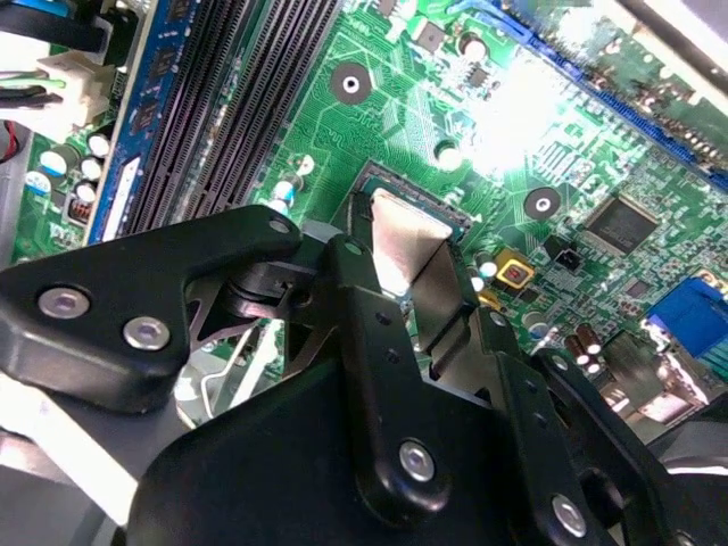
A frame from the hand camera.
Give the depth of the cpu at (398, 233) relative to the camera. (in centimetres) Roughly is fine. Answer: Roughly 15 centimetres from the viewpoint.
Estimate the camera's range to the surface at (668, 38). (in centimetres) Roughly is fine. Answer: 6 centimetres or so.
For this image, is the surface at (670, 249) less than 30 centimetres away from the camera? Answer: Yes
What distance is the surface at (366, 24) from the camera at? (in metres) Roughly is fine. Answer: Approximately 0.13 metres.
